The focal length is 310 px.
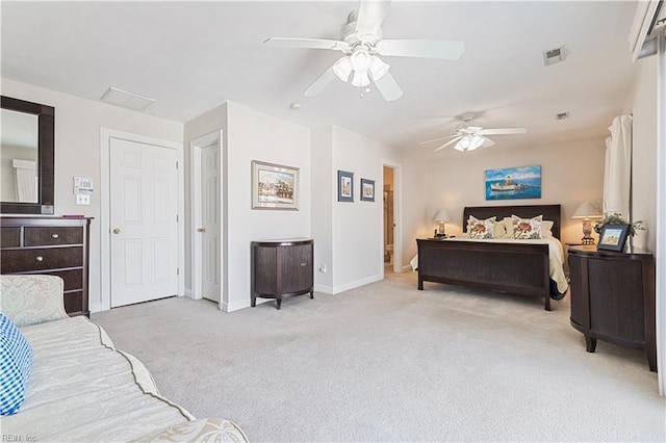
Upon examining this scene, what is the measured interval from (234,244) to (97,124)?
6.88ft

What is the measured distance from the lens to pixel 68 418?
92cm

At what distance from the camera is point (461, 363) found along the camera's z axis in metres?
2.22

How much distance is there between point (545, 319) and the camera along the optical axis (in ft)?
10.6

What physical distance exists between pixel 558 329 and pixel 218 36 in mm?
3904

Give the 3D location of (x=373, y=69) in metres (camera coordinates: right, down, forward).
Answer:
(0.28, -1.05, 2.12)

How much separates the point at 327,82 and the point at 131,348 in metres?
2.66

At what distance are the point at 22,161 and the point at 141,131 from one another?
3.97 feet

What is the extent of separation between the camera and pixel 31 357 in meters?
1.21

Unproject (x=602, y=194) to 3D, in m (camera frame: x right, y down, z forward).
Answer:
(4.56, -0.45, 5.21)

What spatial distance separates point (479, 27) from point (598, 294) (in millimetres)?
2203

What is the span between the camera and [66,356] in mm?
1338

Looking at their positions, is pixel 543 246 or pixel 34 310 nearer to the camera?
pixel 34 310

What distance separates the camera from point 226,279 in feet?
11.9

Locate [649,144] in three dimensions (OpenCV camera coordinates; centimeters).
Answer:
(248, -61, 240)

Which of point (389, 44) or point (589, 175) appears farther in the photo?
point (589, 175)

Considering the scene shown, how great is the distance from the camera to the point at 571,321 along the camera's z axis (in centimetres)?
266

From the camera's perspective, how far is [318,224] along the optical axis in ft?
14.9

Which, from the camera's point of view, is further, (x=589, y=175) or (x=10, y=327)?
(x=589, y=175)

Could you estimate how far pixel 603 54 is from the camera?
256 cm

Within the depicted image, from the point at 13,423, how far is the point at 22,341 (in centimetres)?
41

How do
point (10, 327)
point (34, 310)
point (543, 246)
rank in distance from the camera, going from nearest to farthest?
1. point (10, 327)
2. point (34, 310)
3. point (543, 246)

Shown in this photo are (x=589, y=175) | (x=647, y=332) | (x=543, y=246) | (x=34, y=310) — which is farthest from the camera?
(x=589, y=175)
